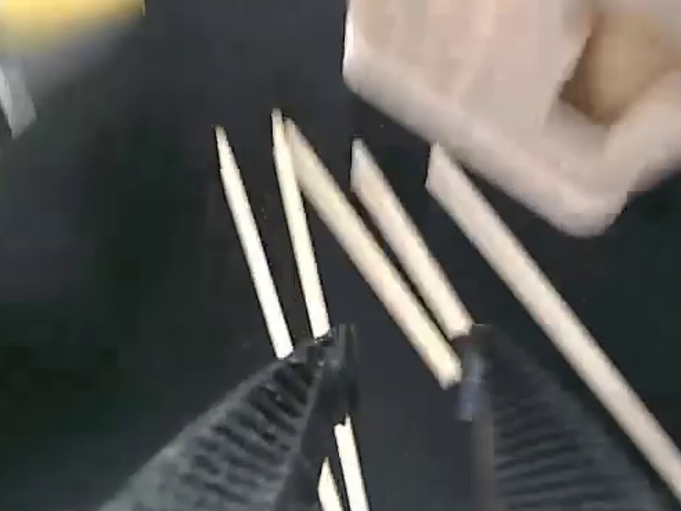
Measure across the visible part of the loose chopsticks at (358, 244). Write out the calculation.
Real size ≈ 11.5 cm
Edge pixels: (286, 141), (454, 380)
Apparent size = √((454 − 286)² + (380 − 141)²) = 292 px
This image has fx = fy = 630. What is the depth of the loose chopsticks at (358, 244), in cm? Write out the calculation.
Distance from the camera = focal length × real size / apparent size = 630 × 11.5 / 292 = 24.8 cm
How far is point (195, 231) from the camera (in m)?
0.244
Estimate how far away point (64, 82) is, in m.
0.249
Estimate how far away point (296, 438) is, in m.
0.098
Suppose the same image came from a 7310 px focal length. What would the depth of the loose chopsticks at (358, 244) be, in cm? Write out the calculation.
Distance from the camera = focal length × real size / apparent size = 7310 × 11.5 / 292 = 287.9 cm
